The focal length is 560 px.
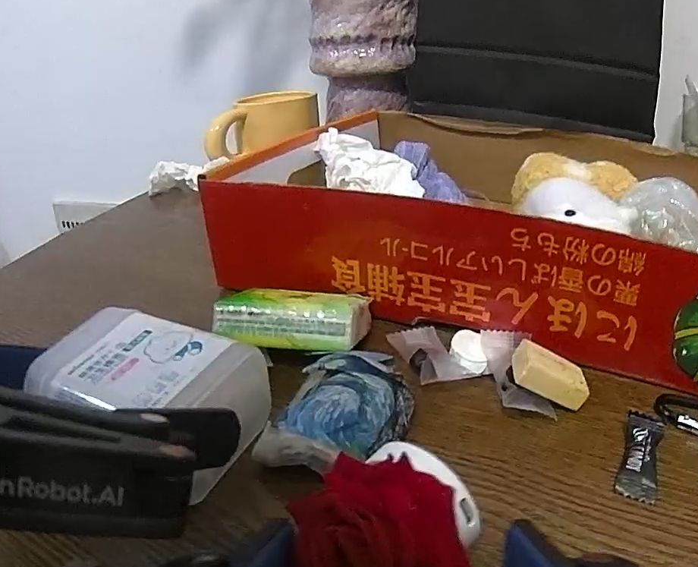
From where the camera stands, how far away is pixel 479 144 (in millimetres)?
458

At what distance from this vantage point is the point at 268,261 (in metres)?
0.318

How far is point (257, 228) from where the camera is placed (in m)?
0.309

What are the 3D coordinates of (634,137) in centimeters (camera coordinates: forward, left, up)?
(49.7, -27.4, 15.6)

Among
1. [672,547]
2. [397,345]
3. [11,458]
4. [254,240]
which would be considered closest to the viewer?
[11,458]

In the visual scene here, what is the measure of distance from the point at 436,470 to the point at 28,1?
1.402m

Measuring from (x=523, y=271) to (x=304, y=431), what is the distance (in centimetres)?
12.1

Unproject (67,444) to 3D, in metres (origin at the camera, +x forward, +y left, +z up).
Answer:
(0.098, 0.056, -0.029)

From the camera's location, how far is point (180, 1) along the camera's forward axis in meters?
0.855

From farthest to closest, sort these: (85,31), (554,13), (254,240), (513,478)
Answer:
(85,31) → (554,13) → (254,240) → (513,478)

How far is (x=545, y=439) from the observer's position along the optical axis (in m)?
0.209

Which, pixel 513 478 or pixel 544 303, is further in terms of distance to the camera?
pixel 544 303

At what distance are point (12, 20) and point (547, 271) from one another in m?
1.429

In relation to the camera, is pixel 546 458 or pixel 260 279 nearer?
pixel 546 458

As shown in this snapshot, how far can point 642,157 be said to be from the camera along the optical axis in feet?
1.286

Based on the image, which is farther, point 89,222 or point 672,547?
point 89,222

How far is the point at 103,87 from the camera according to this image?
1.023 meters

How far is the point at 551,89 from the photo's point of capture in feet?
1.729

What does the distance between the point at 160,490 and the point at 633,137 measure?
0.538 metres

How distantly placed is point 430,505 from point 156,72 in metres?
0.998

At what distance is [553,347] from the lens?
25.4cm

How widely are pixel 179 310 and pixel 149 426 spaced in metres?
0.212

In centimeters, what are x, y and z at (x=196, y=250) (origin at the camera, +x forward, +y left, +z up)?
(42.2, 11.6, 2.8)
